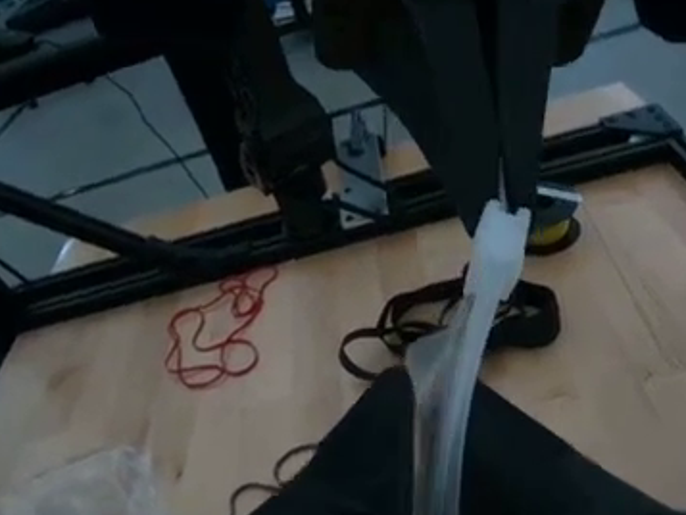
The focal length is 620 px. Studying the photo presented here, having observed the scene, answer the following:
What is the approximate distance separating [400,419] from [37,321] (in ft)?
2.350

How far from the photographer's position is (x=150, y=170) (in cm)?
275.3

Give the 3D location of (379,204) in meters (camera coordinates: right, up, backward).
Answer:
(0.039, 0.055, -0.659)

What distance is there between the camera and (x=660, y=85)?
2175mm

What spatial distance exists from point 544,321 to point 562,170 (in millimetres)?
220

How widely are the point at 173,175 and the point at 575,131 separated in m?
2.213

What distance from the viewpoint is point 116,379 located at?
592 millimetres

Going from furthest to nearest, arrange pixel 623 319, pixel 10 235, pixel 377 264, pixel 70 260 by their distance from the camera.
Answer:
pixel 10 235 > pixel 70 260 > pixel 377 264 > pixel 623 319

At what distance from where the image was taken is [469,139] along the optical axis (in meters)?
0.118

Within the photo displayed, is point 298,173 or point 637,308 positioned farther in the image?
point 298,173

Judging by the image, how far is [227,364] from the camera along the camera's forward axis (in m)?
0.564

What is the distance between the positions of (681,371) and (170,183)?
7.877 feet

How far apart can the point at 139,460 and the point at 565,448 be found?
0.494 metres

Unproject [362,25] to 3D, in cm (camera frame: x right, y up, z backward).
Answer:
(0.5, 5.7, -15.5)

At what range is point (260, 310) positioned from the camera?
0.613 metres

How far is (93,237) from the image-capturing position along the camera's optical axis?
63.9cm

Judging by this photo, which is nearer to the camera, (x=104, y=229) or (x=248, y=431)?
(x=248, y=431)

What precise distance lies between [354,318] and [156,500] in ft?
0.731

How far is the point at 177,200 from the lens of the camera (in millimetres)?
2441

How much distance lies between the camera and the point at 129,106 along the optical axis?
350.7 centimetres

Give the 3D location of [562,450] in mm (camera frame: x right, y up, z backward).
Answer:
(26, -23, -71)

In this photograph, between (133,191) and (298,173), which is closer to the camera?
(298,173)

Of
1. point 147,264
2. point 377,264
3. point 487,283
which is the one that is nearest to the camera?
point 487,283
